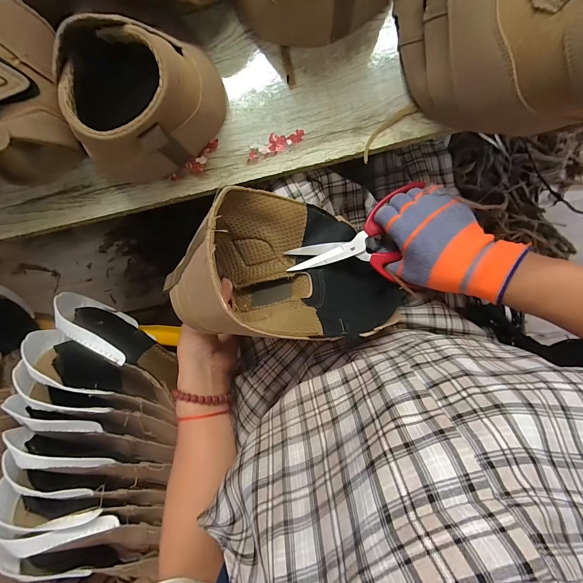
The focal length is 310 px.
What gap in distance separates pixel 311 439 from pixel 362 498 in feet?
0.221

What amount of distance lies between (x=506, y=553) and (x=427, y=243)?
250 mm

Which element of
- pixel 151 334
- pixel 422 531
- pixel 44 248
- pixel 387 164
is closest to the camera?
pixel 422 531

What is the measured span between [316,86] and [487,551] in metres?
0.394

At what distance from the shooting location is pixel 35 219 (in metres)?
0.372

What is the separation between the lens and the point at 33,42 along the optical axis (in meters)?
0.281

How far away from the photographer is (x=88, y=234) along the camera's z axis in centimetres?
92.2

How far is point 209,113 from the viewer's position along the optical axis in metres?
0.309

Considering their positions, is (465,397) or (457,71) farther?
(457,71)

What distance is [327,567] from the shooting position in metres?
0.139

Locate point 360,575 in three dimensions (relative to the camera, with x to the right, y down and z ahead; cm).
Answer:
(2.8, 11.6, 12.4)

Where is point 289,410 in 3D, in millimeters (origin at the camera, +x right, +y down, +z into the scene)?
(-1, 96, 248)

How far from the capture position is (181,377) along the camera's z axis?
343mm

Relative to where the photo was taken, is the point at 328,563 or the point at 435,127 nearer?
the point at 328,563

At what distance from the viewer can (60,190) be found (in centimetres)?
36.7

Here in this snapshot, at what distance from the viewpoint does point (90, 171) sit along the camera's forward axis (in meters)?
0.365

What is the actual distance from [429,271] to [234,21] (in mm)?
344

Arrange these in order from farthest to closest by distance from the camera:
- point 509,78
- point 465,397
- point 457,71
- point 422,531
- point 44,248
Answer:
point 44,248, point 457,71, point 509,78, point 465,397, point 422,531

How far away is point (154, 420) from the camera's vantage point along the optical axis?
0.373 meters

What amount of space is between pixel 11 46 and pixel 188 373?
13.30 inches

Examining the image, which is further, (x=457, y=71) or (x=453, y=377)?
(x=457, y=71)

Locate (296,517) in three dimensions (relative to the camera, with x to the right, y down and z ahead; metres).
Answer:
(0.003, 0.125, 0.169)

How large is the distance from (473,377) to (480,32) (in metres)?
0.261
